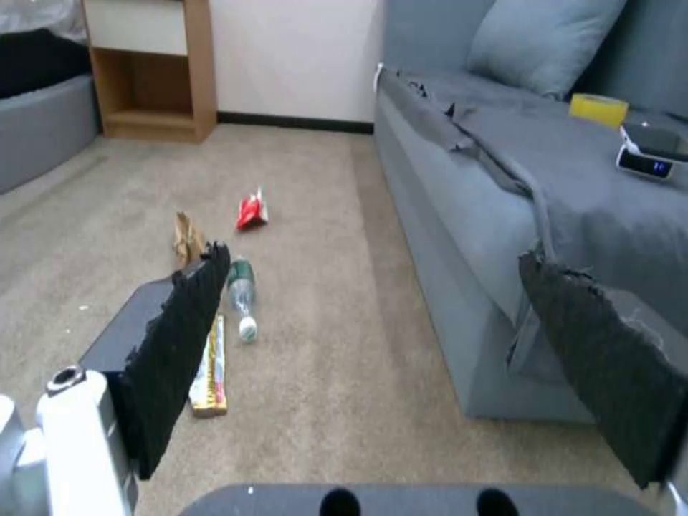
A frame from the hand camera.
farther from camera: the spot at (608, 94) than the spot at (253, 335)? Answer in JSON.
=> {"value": true}
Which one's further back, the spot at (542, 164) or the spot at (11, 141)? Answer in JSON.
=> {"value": "spot at (11, 141)"}
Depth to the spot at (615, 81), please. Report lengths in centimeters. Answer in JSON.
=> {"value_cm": 105.9}
